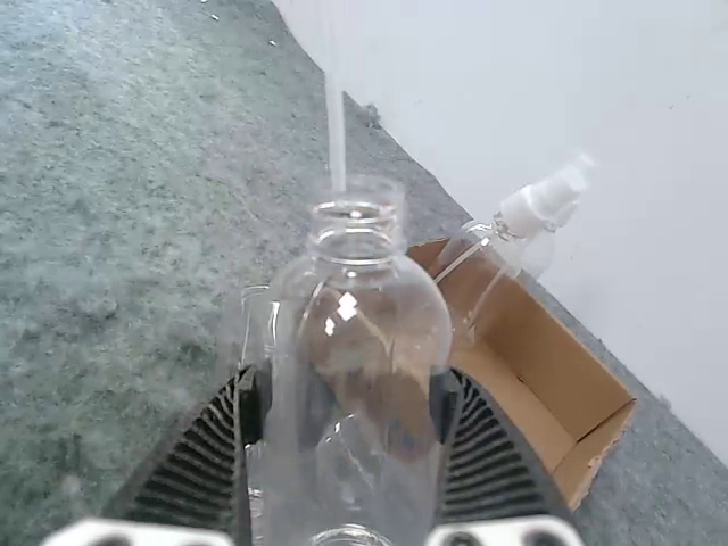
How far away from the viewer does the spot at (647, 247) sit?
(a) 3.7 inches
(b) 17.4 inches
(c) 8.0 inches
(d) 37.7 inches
(b)
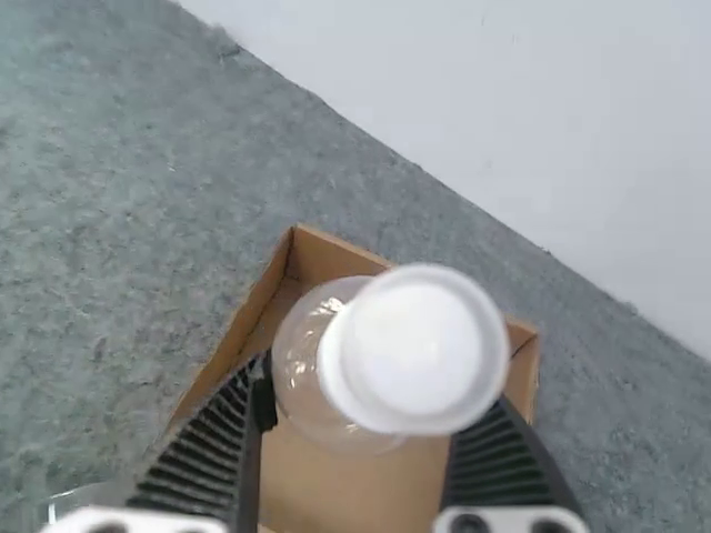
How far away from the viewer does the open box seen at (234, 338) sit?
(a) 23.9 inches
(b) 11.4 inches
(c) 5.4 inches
(b)
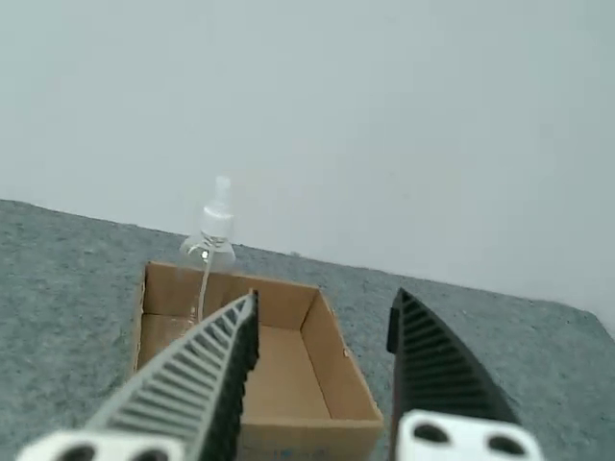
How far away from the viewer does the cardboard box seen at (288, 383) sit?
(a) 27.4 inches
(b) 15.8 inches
(b)
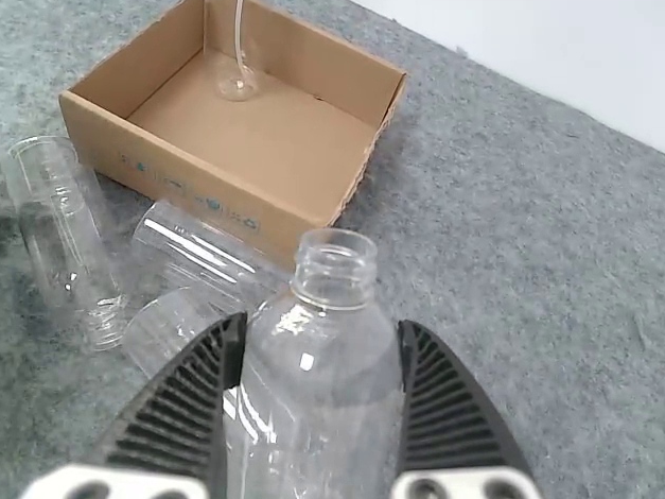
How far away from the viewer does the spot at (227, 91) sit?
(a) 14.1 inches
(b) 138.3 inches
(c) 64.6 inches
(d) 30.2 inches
(a)
